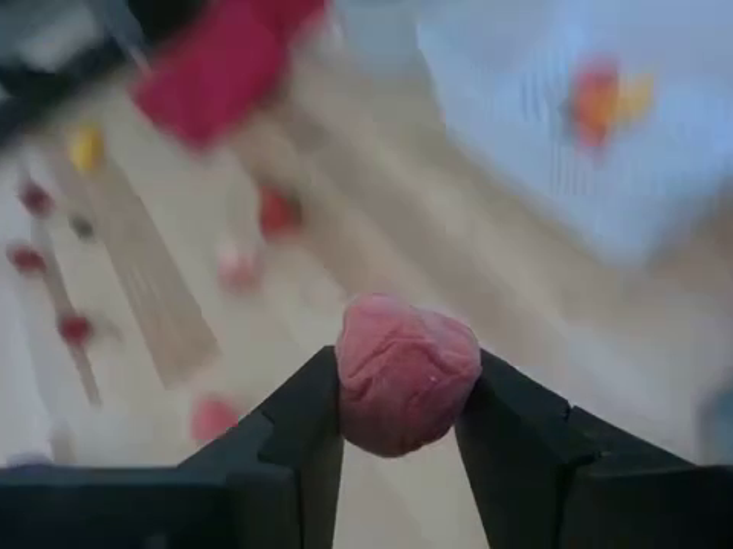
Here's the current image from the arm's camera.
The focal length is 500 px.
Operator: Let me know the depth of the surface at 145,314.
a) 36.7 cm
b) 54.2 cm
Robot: a) 36.7 cm
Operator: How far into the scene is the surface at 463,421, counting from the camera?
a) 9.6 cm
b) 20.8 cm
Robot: a) 9.6 cm
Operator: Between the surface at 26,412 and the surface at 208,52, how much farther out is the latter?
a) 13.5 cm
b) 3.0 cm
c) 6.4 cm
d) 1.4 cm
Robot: a) 13.5 cm
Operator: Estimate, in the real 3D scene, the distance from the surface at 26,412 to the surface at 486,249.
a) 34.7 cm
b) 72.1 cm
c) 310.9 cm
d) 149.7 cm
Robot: a) 34.7 cm
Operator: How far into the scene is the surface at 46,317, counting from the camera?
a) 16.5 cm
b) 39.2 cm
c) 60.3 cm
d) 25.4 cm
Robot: b) 39.2 cm
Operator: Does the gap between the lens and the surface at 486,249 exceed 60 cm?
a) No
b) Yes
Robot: a) No
